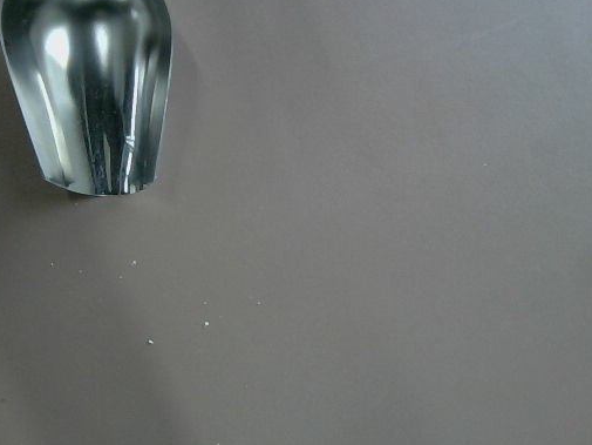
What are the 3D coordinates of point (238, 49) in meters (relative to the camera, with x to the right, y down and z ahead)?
(-0.038, -0.115, 0.357)

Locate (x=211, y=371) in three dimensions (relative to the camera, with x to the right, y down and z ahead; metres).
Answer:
(-0.059, 0.104, 0.379)

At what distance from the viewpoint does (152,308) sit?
1.212 ft

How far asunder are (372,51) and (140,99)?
0.516 feet

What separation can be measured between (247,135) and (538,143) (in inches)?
8.10

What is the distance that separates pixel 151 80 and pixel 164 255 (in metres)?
0.12

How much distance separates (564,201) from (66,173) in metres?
0.34

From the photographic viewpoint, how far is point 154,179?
34.8cm

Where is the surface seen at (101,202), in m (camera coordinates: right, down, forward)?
(-0.130, -0.013, 0.358)

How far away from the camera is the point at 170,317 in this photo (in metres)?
0.37

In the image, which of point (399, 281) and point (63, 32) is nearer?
point (63, 32)

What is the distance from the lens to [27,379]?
1.199 feet

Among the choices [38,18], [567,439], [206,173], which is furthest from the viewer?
[567,439]

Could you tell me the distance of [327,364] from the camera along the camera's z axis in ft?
1.27

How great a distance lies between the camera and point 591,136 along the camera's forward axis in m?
0.39

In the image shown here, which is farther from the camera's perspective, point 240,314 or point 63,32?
point 240,314

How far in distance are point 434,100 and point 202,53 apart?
16.1cm

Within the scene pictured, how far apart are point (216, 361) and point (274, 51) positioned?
0.21 meters

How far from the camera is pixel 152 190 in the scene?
1.184 feet

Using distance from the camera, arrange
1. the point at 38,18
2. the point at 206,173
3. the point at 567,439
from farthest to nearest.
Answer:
the point at 567,439 > the point at 206,173 > the point at 38,18

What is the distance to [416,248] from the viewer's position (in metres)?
0.39

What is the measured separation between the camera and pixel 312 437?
15.42 inches

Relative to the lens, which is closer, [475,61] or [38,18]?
[38,18]
